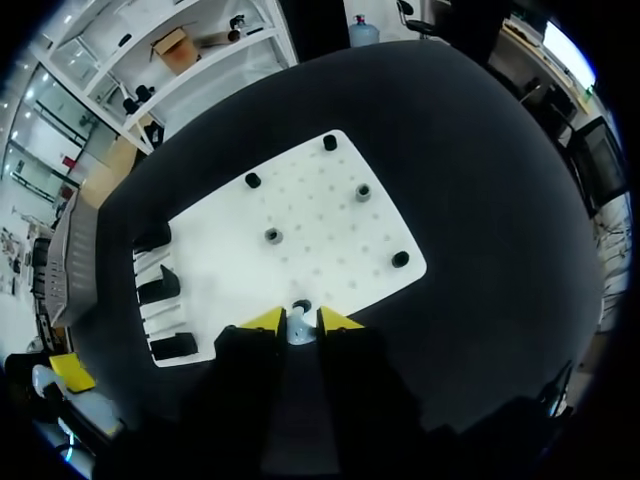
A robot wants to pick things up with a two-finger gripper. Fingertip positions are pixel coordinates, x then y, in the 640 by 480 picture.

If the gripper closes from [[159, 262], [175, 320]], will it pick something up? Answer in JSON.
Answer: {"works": true}

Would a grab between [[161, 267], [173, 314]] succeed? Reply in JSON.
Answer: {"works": true}

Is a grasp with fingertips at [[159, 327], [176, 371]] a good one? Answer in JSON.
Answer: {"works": true}

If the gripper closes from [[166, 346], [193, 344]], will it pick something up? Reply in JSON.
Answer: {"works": false, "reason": "too_narrow"}

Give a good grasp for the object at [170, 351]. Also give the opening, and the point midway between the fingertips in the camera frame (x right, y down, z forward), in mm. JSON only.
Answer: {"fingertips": [[173, 326], [187, 366]], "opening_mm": 44, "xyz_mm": [-126, 111, 158]}

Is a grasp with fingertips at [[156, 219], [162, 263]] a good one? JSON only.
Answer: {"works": true}

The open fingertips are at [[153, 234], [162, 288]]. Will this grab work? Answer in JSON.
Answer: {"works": false, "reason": "blocked"}

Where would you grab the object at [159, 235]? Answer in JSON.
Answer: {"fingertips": [[149, 223], [161, 267]]}

